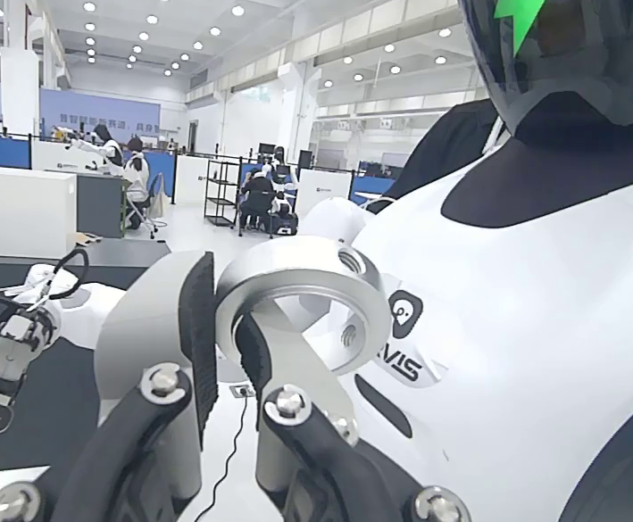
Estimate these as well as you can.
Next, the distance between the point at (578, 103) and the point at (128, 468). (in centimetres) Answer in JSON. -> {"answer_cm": 34.4}
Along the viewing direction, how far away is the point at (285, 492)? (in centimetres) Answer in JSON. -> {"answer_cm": 8.7}
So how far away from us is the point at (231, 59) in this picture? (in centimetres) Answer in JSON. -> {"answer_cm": 765.5}
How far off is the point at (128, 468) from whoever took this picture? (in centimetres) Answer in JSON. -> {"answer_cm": 6.8}
